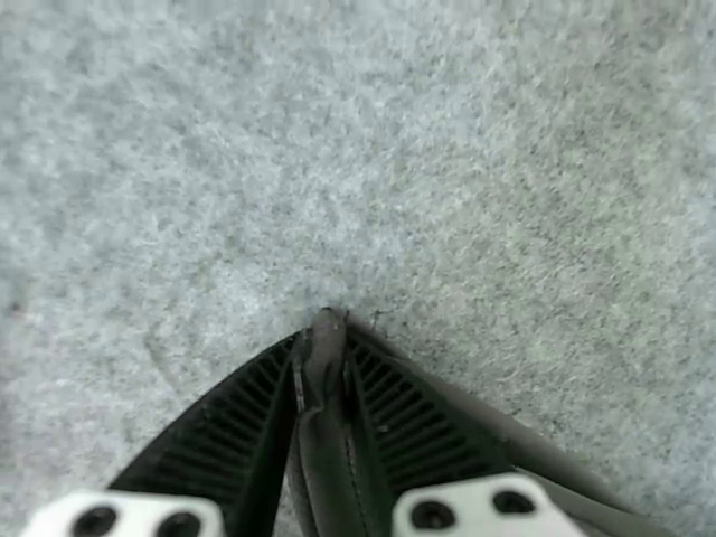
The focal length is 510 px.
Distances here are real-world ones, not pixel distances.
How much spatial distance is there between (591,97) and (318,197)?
2.65 inches

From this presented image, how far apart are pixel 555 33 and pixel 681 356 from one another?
0.094 m

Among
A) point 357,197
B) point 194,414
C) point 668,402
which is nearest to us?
point 194,414

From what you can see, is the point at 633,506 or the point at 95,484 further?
the point at 633,506

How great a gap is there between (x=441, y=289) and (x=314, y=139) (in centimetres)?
4.7

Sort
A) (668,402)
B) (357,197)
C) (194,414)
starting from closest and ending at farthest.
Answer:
1. (194,414)
2. (357,197)
3. (668,402)

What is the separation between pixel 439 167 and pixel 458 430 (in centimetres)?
5.8

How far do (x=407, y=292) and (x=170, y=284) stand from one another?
0.055 metres

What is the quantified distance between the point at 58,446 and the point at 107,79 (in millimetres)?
84

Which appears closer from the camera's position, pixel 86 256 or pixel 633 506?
pixel 86 256

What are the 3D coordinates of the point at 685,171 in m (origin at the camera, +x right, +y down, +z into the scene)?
(0.085, -0.023, 0.127)

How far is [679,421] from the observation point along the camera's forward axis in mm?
147

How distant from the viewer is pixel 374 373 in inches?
4.26

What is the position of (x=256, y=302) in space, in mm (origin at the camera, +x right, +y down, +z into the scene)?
(-21, 9, 118)

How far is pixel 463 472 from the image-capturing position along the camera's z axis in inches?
3.28

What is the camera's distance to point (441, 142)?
115 millimetres

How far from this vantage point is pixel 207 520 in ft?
0.234

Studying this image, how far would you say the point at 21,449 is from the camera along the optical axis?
0.389 ft

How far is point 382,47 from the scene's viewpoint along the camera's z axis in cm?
10.8

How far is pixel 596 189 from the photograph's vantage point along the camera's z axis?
0.125 metres

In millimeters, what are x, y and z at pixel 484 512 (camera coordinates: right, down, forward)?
(20, 35, 72)

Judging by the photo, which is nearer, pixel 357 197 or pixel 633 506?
pixel 357 197

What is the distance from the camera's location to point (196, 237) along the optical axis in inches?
4.42
